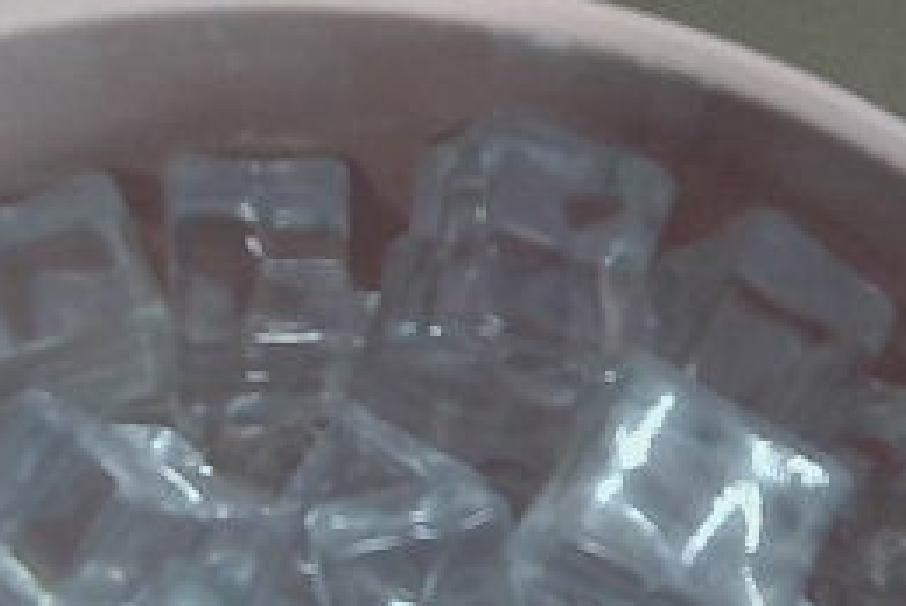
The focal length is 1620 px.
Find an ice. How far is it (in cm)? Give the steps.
Position in the image: (33, 288)
Endpoints: (6, 205), (56, 391)
Size in the image = √((56 - 6)² + (391 - 205)²) = 193 px
Physical size ≈ 2.1 cm
Distance from the camera = focal length × physical size / size in the image = 1620 × 2.1 / 193 = 17.6 cm
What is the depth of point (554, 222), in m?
0.17
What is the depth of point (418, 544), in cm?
16.2
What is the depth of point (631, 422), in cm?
14.9
